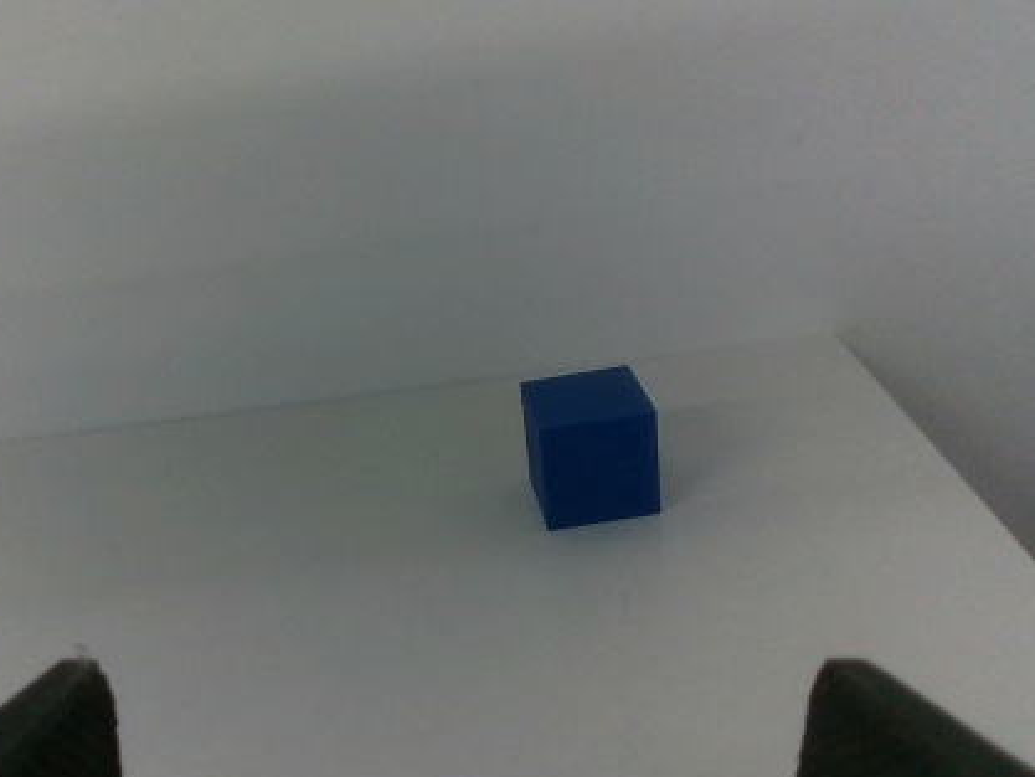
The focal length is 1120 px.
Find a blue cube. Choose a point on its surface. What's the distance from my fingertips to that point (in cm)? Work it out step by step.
Where the fingertips would meet: pixel (463, 743), depth: about 11.9 cm
Blue cube: pixel (589, 445), depth: about 46.9 cm
Ahead = object depth - fingertip depth = 46.9 - 11.9 = 35.0 cm
Right of the fingertips: about 7.2 cm
Down from the fingertips: about -3.1 cm
Straight-line distance = sqrt(ahead^2 + right^2 + down^2) = sqrt(35.0^2 + 7.2^2 + (-3.1)^2) = 35.9 cm
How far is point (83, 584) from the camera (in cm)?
50.7
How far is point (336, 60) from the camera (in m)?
0.576
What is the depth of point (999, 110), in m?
0.582
